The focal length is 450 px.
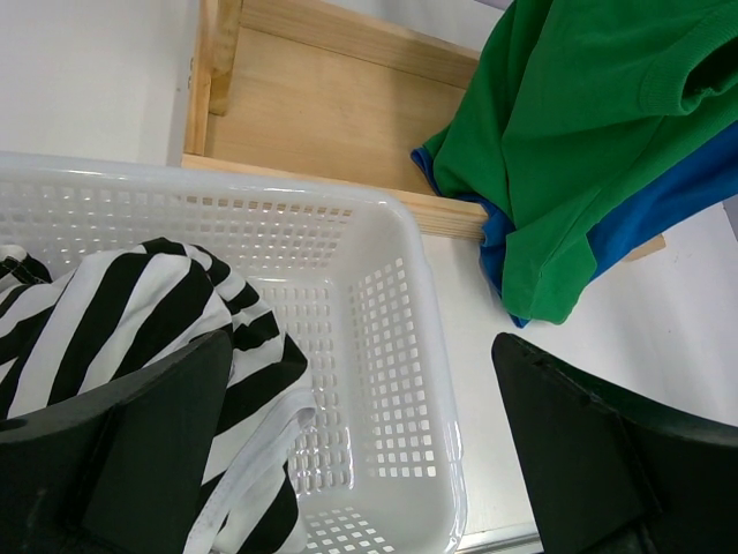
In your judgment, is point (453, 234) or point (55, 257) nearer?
point (55, 257)

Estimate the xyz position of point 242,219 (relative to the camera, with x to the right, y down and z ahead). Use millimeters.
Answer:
(-96, -46, 335)

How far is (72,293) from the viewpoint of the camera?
8.51 inches

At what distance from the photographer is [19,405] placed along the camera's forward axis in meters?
0.204

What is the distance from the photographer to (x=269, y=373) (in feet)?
0.887

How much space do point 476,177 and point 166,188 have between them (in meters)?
0.297

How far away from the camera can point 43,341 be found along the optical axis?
0.209m

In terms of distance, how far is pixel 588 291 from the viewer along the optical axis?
0.557 metres

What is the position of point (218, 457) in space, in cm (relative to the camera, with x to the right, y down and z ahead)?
(-7.7, 8.9, 22.6)

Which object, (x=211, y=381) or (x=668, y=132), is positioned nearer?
(x=211, y=381)

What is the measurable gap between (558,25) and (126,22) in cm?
40.2

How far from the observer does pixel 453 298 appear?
1.562 ft

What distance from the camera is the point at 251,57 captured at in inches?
18.84

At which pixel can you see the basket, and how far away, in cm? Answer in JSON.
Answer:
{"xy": [404, 335], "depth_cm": 34.5}

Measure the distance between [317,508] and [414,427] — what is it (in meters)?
0.104

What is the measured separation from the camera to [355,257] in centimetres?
39.2

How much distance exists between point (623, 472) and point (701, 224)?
80.4cm

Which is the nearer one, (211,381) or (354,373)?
(211,381)
